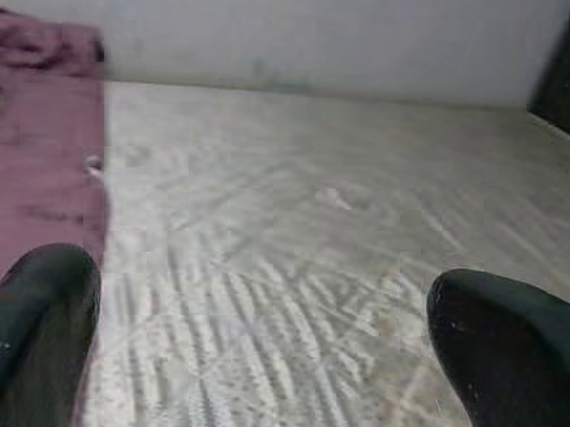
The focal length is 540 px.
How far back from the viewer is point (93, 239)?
2.248 ft

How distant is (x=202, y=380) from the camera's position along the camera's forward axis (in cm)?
54.9

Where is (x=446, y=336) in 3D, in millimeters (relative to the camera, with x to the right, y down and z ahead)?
(29, 23, 100)

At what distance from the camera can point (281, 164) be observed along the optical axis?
103.4cm

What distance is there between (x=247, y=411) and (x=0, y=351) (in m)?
0.501

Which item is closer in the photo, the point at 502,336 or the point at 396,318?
the point at 502,336

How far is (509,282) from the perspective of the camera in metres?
0.092

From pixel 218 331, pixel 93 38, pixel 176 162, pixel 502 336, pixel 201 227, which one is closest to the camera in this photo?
pixel 502 336

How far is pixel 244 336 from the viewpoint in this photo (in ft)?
2.027

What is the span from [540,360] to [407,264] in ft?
2.515

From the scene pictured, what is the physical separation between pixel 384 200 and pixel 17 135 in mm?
648

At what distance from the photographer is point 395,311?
71.6cm

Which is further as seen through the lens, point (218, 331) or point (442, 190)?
point (442, 190)

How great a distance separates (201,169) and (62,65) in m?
0.429

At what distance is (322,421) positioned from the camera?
1.765 ft

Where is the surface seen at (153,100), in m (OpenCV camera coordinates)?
(-0.295, -0.252, 1.190)

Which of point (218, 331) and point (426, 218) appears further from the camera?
point (426, 218)

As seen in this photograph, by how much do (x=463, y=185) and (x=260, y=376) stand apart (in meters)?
0.714

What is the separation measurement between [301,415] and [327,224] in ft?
1.284

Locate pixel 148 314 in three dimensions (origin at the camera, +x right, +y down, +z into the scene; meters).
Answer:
(-0.162, 0.120, 0.616)

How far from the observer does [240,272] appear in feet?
2.360

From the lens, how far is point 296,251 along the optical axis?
0.791 metres

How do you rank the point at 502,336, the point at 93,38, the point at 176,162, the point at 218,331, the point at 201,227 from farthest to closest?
the point at 93,38 → the point at 176,162 → the point at 201,227 → the point at 218,331 → the point at 502,336
